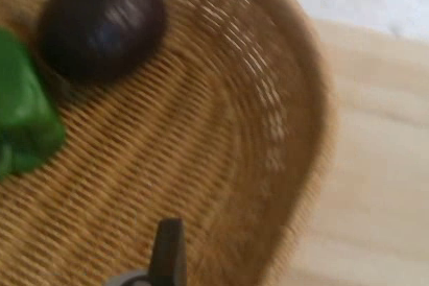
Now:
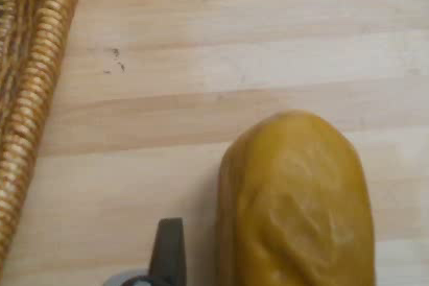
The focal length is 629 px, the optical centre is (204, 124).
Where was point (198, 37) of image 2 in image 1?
[359, 240]
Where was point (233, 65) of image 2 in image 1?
[379, 271]
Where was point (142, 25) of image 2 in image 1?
[320, 217]
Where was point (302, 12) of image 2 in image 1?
out of view
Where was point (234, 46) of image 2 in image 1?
[383, 257]
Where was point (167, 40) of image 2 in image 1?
[335, 235]
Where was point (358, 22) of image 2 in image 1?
out of view
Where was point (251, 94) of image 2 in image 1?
out of view
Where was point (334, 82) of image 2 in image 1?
out of view
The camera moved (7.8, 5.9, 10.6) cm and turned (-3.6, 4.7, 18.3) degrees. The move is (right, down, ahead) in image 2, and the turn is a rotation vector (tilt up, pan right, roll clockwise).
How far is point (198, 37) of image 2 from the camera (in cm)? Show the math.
Match in image 1: (359, 240)
Lens distortion: small
Corrected for the turn = (359, 240) rotated by (3.6, -4.7, -18.3) degrees = (327, 154)
Shift in x = 327 - 198 = 129 px
Pixels from centre = 327 - 204 = 123 px
Depth = (focal length * move right - pixels from centre * move ahead) / shift = (629 * 7.8 - 123 * 10.6) / 129 = (4906.2 - 1303.8) / 129 = 3602.4 / 129 = 27.9 cm
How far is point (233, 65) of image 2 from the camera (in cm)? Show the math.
Match in image 1: (379, 271)
Lens distortion: small
Corrected for the turn = (379, 271) rotated by (3.6, -4.7, -18.3) degrees = (354, 176)
Shift in x = 354 - 233 = 121 px
Pixels from centre = 354 - 204 = 150 px
Depth = (focal length * move right - pixels from centre * move ahead) / shift = (629 * 7.8 - 150 * 10.6) / 121 = (4906.2 - 1590) / 121 = 3316.2 / 121 = 27.4 cm
